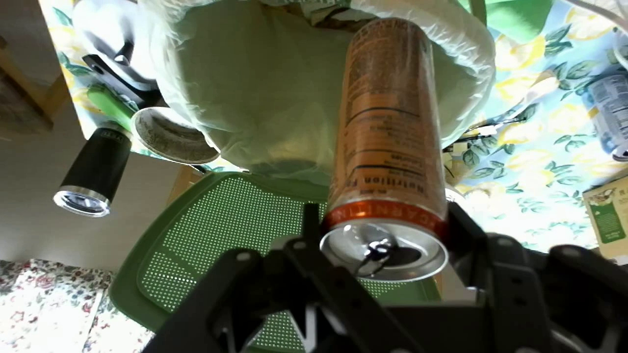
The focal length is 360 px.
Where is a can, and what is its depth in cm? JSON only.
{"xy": [384, 223], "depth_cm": 13.4}
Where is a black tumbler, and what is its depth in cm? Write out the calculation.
Location: (84, 196)
Endpoints: (76, 212), (124, 129)
Apparent size = √((124 - 76)² + (212 - 129)²) = 96 px
Actual size ≈ 17.8 cm
Distance = focal length · actual size / apparent size = 360 · 17.8 / 96 = 66.8 cm
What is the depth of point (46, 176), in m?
1.384
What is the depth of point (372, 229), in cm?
14.0
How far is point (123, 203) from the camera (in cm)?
137.8
